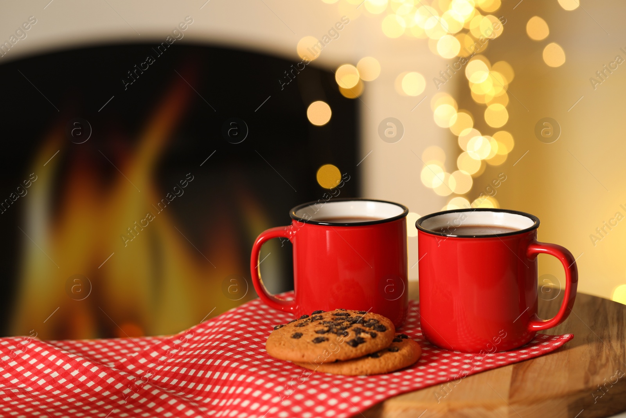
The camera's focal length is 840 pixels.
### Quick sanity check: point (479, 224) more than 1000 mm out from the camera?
No

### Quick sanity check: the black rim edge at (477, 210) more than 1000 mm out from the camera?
No

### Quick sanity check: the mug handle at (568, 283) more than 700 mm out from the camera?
No

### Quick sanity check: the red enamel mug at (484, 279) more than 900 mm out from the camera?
No

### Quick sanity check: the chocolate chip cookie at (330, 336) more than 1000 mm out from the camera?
No

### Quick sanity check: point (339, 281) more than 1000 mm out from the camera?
No

